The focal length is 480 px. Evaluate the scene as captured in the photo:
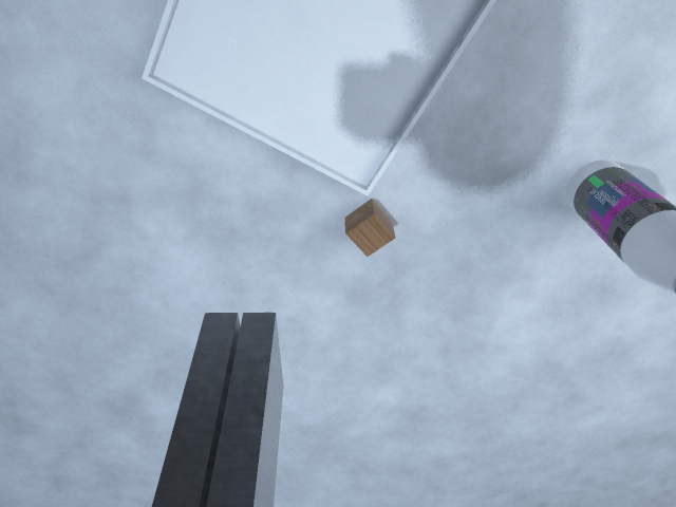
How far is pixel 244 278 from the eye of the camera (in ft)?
1.383

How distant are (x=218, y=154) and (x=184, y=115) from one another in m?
0.036

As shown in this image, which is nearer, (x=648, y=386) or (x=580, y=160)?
(x=580, y=160)

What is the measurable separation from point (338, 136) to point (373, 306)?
165mm

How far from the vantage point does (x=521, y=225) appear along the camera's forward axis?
1.303 ft

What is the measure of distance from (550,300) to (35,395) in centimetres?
52.3

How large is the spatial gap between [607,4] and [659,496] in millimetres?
606

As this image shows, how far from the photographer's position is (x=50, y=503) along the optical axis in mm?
600

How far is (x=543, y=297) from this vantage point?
1.435ft

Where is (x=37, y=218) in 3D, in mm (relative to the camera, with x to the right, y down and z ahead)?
(-243, -29, 387)

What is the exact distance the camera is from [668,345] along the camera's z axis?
47.1cm

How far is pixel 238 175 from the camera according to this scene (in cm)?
37.0

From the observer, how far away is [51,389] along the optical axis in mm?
492

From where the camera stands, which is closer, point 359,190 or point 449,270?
point 359,190

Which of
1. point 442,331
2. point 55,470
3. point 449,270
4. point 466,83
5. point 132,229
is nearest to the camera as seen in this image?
point 466,83

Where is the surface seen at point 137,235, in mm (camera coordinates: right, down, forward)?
(-166, -15, 397)

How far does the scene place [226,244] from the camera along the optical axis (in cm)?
40.3
